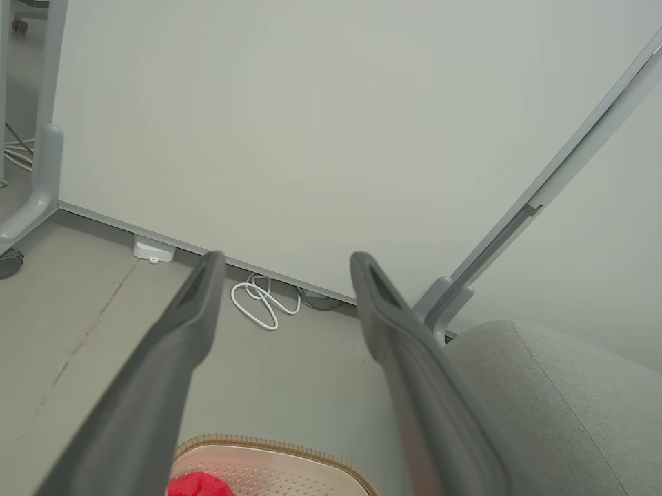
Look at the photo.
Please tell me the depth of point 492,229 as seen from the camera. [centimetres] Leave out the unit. 83.4
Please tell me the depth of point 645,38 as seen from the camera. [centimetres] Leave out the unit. 62.5
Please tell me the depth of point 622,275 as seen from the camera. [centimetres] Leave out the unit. 96.0
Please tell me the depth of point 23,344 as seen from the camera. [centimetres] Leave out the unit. 48.7
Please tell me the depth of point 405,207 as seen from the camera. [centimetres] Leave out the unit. 77.1
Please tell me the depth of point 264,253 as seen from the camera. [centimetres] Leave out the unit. 79.8
